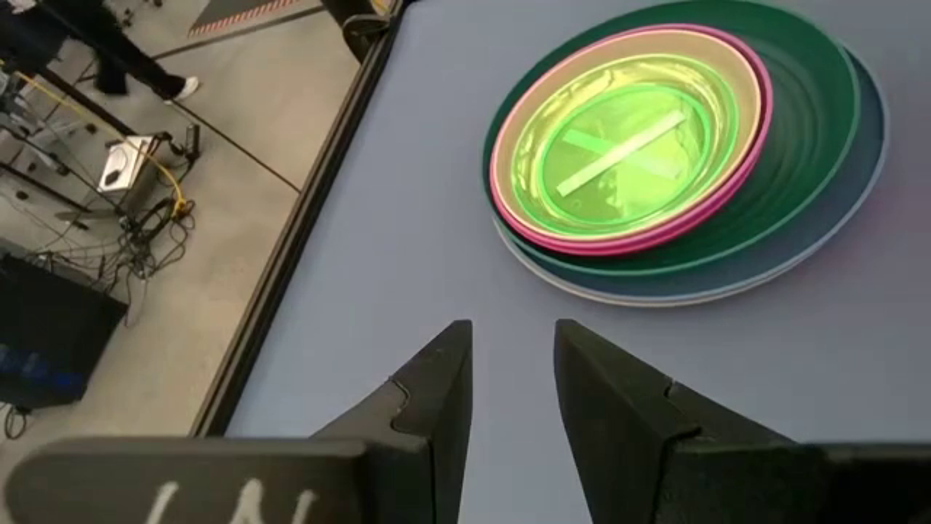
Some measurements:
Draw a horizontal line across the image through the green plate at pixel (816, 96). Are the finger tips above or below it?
The finger tips appear below the green plate at pixel (816, 96) in the image.

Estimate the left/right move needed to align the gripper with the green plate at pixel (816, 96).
Estimate: 8.2 inches to the right.

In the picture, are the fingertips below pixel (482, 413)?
No.

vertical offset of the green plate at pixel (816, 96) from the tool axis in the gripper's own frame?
Nudge it 2.2 inches up.

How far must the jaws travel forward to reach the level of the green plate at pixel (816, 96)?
That'd be 8.6 inches.

